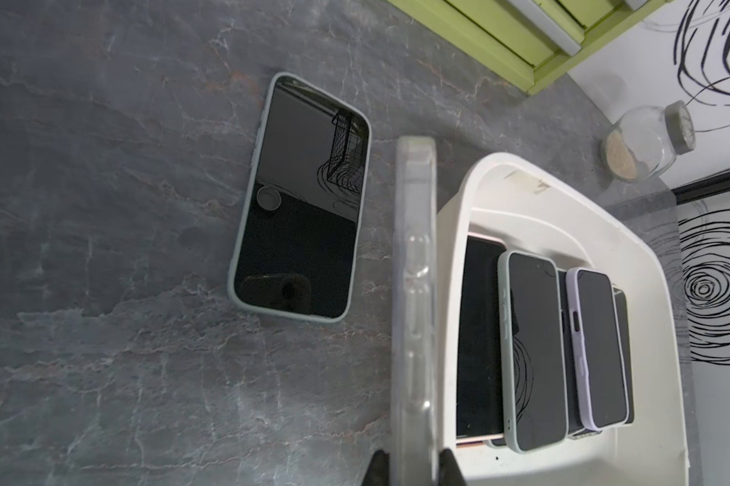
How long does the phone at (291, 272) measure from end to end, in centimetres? ~15.1 centimeters.
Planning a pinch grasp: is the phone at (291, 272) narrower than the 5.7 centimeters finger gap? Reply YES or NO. NO.
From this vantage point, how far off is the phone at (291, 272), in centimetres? ~20.4 centimeters.
